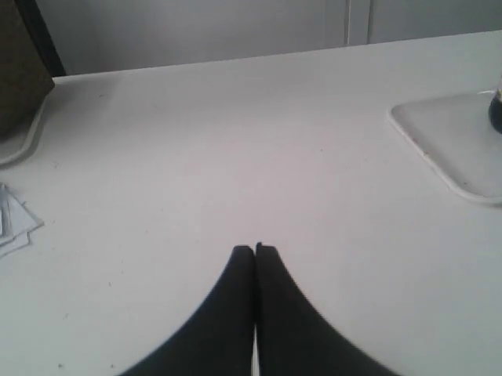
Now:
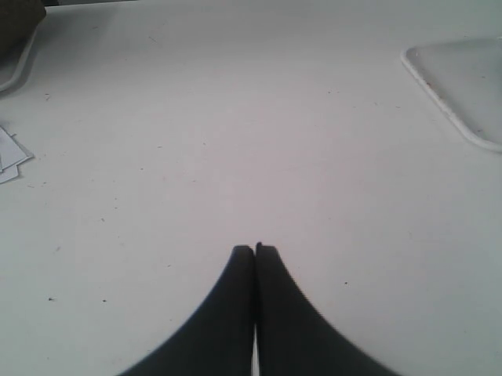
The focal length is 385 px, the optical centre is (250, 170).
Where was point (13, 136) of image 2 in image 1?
[24, 204]
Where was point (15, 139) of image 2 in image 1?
[25, 206]
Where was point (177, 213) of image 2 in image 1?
[181, 276]
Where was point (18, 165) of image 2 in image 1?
[28, 232]
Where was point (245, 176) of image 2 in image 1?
[245, 236]
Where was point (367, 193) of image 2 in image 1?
[363, 248]
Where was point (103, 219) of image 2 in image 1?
[109, 285]
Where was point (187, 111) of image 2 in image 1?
[189, 173]
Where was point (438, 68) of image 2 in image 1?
[422, 124]
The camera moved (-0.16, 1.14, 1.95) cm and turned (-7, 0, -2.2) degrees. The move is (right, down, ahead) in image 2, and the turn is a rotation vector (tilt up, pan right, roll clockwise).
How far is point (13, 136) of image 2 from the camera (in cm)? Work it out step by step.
Same point in image 1: (24, 204)
Lens distortion: small
Corrected for the turn = (24, 204) rotated by (7, 0, 2.2) degrees = (24, 148)
Disparity in y = 148 - 136 = 12 px
Pixels from centre = 148 - 170 = -22 px
Depth = (focal length × move down - pixels from centre × move ahead) / disparity = (385 × 1.14 - (-22) × 1.95) / 12 = (438.9 - (-42.9)) / 12 = 481.8 / 12 = 40.1 cm
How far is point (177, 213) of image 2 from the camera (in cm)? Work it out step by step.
Same point in image 1: (181, 276)
Lens distortion: small
Corrected for the turn = (181, 276) rotated by (7, 0, 2.2) degrees = (180, 224)
Disparity in y = 224 - 213 = 11 px
Pixels from centre = 224 - 170 = 54 px
Depth = (focal length × move down - pixels from centre × move ahead) / disparity = (385 × 1.14 - 54 × 1.95) / 11 = (438.9 - 105.3) / 11 = 333.6 / 11 = 30.3 cm
